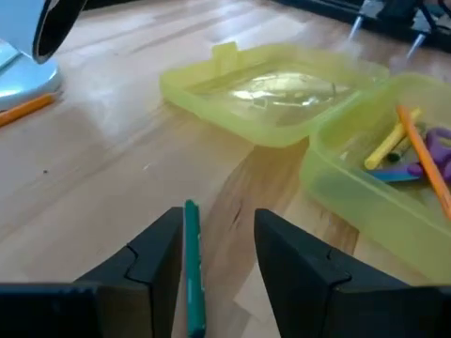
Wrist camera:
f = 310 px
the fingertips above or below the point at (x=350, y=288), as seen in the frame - above
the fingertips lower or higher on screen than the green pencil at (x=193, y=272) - higher
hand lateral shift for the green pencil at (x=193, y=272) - left 1 cm
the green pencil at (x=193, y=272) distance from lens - 15 cm
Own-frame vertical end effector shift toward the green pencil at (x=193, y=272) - down
